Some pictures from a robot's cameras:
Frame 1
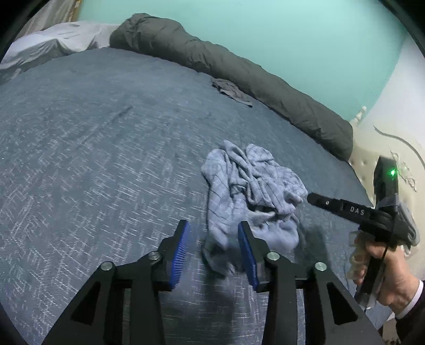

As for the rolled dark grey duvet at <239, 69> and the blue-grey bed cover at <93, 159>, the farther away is the rolled dark grey duvet.
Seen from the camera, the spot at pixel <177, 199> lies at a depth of 196 millimetres.
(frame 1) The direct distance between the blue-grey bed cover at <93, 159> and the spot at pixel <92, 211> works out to 71 millimetres.
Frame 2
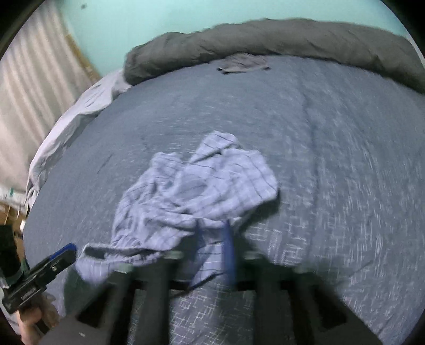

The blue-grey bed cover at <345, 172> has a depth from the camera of 163 millimetres.
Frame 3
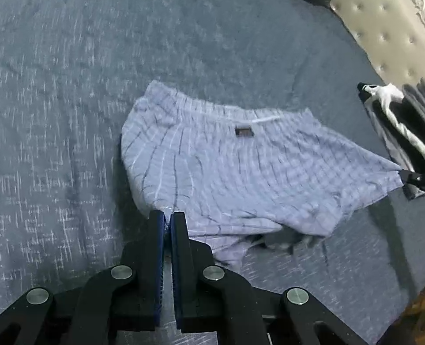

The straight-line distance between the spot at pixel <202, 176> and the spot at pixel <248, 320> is 207 millimetres.
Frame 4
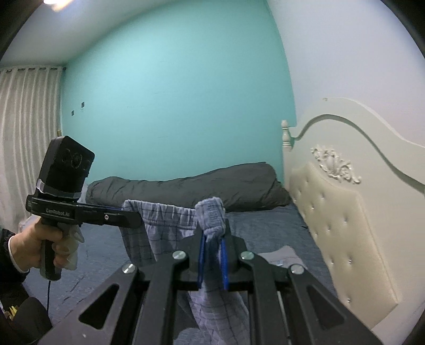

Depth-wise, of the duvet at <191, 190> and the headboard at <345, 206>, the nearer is the headboard.
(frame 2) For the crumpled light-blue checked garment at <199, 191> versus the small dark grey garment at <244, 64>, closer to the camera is the crumpled light-blue checked garment.
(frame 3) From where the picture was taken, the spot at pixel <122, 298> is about 70 millimetres away.
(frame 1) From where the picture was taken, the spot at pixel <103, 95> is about 245 millimetres away.
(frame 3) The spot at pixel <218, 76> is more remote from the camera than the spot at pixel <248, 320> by 326 millimetres.
